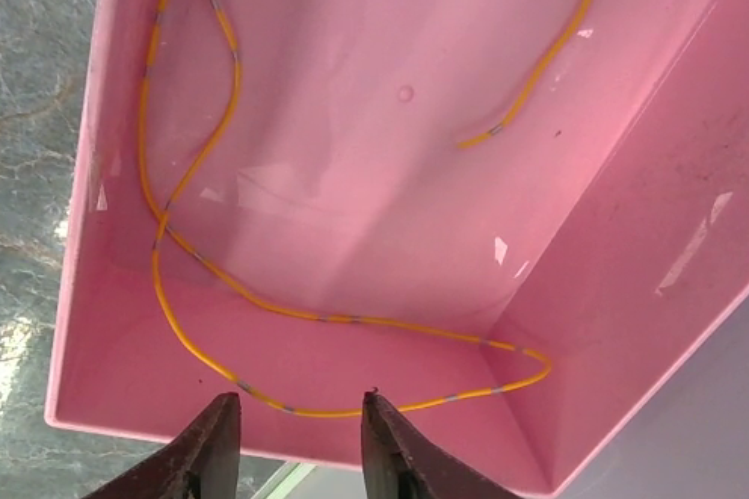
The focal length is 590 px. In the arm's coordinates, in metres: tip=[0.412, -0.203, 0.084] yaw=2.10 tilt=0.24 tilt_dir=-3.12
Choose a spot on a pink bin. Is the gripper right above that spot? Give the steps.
Pink bin: pixel (592, 238)
Where the gripper would land: (274, 266)
Offset right in the image ≈ 0.101 m
Offset up in the image ≈ 0.014 m
Image right, in the arm's axes = (cos(yaw), sin(yaw)) = (cos(2.10), sin(2.10)) = (-0.505, 0.863)
Image up, in the arm's axes = (-sin(yaw), cos(yaw)) = (-0.863, -0.505)
Move = offset right · image right + offset up · image up = 0.101 · (-0.505, 0.863) + 0.014 · (-0.863, -0.505) = (-0.063, 0.080) m
New position = tip + move = (0.412, -0.203) + (-0.063, 0.080) = (0.349, -0.123) m
Distance to move = √((-0.063)² + 0.080²) = 0.102 m
Lined up (within 0.02 m)? 0.102 ≥ 0.02, so no
